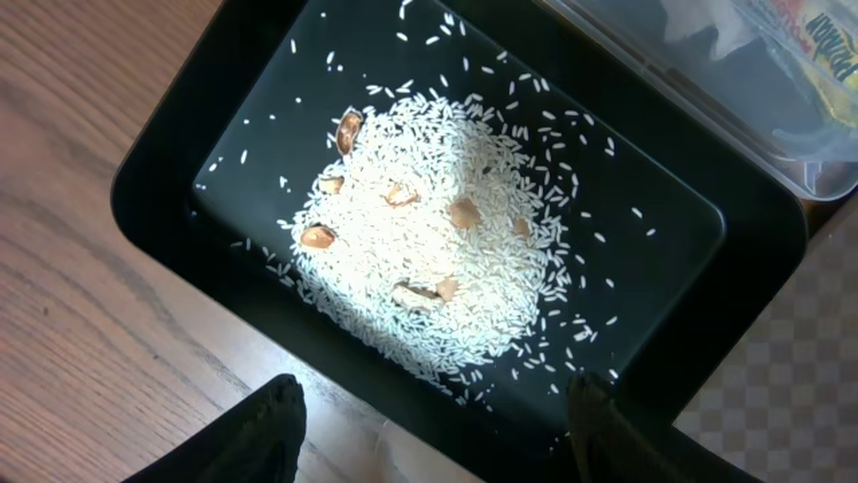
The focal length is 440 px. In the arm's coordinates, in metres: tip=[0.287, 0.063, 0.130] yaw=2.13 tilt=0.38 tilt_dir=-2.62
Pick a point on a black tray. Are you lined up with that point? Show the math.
Black tray: pixel (699, 275)
Spot straight below the gripper: (427, 285)
Error right in the image ~ 0.146 m
Error up in the image ~ 0.007 m
Image right, in the arm's axes = (cos(yaw), sin(yaw)) = (cos(2.13), sin(2.13)) = (-0.531, 0.848)
Image up, in the arm's axes = (-sin(yaw), cos(yaw)) = (-0.848, -0.531)
Move = error right * image right + error up * image up = 0.146 * (-0.531, 0.848) + 0.007 * (-0.848, -0.531) = (-0.083, 0.120) m
Goal = tip + move = (0.287, 0.063) + (-0.083, 0.120) = (0.204, 0.183) m
Distance to move = sqrt((-0.083)**2 + 0.120**2) = 0.146 m
Lined up (within 0.02 m)? 0.146 >= 0.02, so no
